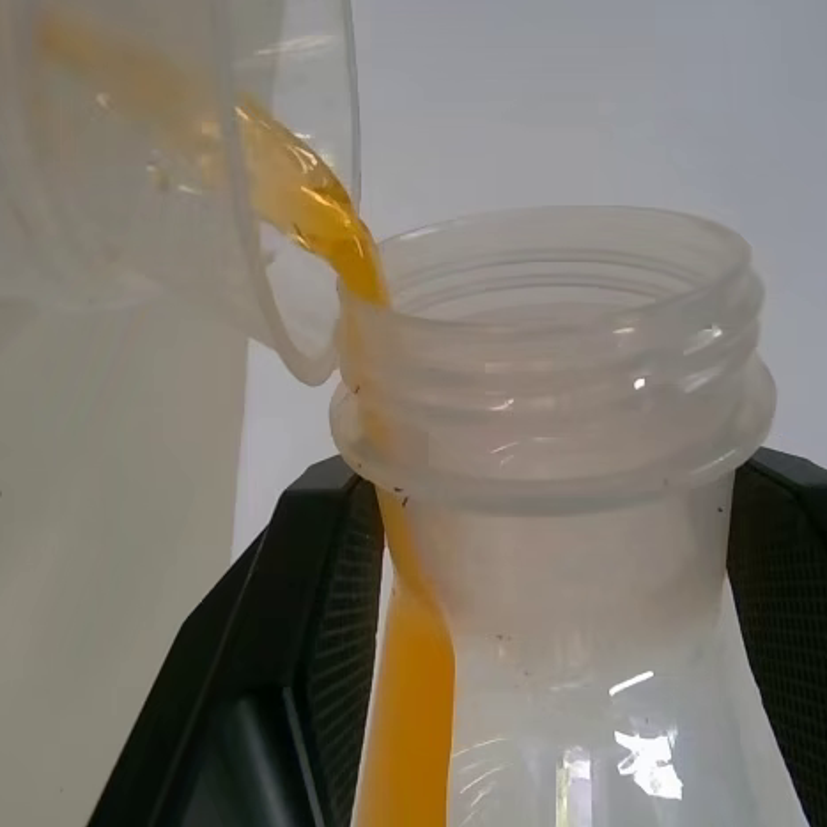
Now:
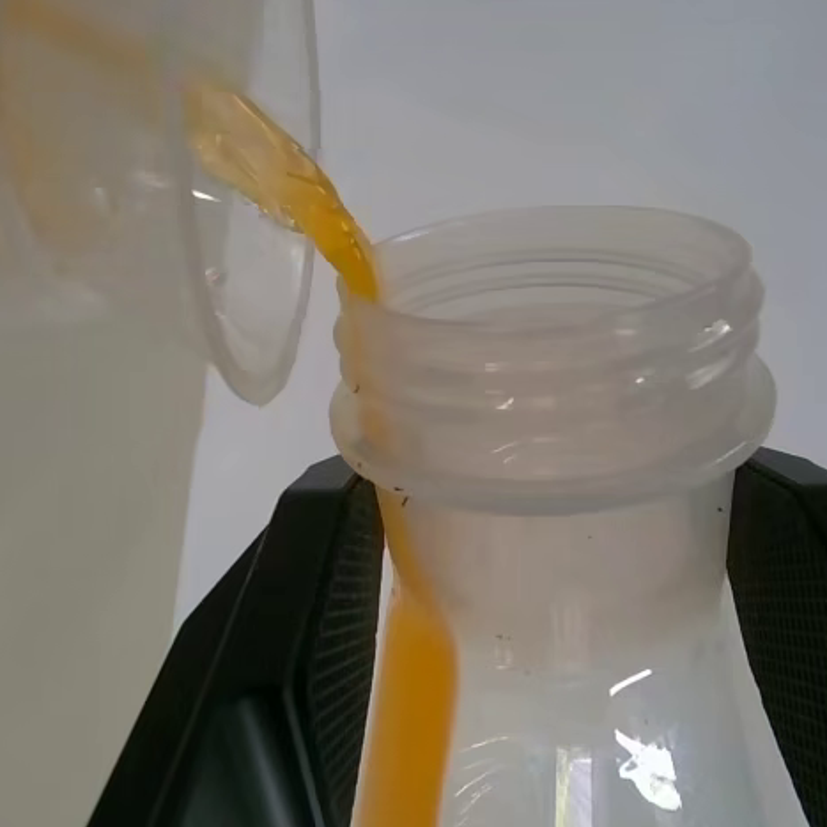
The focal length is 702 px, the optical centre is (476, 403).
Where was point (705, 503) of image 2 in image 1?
moved
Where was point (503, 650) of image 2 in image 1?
moved
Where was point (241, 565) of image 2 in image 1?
on the gripper
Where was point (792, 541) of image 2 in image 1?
on the gripper
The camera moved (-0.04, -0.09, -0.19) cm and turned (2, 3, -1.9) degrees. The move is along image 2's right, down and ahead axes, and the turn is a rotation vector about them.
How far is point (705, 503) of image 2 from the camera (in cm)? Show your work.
Same point in image 1: it moved, so can't triangulate
Depth by eye ≈ 8.3 cm
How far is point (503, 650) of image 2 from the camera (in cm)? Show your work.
Same point in image 1: it moved, so can't triangulate
Depth by eye ≈ 9.2 cm
